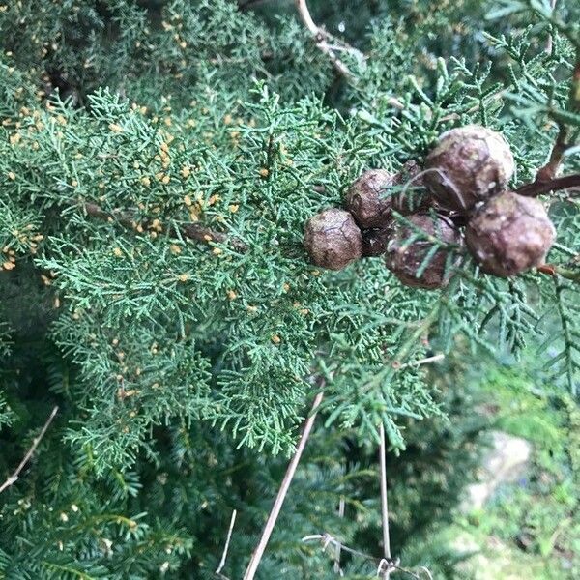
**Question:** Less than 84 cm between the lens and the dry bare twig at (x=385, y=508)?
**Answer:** Yes

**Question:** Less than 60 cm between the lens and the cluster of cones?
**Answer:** Yes

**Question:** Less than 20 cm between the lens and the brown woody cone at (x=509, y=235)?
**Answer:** No

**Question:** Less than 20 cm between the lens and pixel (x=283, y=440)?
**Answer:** No

